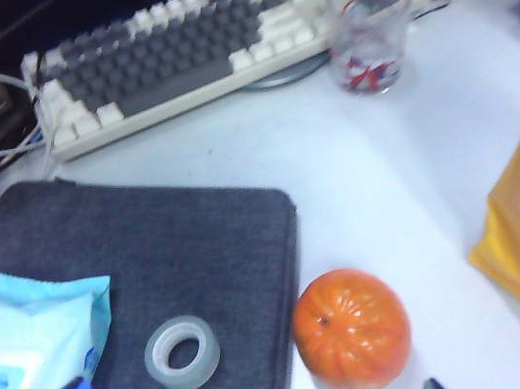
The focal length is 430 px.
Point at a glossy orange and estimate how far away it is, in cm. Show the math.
Location: (351, 328)
Opposite edges: (323, 275), (379, 387)
Apparent span = √((379 − 323)² + (387 − 275)²) = 125 px
Real span ≈ 7.6 cm
Distance = focal length × real span / apparent span = 430 × 7.6 / 125 = 26.1 cm
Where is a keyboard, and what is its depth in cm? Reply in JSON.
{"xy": [133, 73], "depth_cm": 44.8}
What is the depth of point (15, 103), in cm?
45.0
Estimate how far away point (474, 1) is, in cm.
52.9
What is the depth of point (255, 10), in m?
0.480
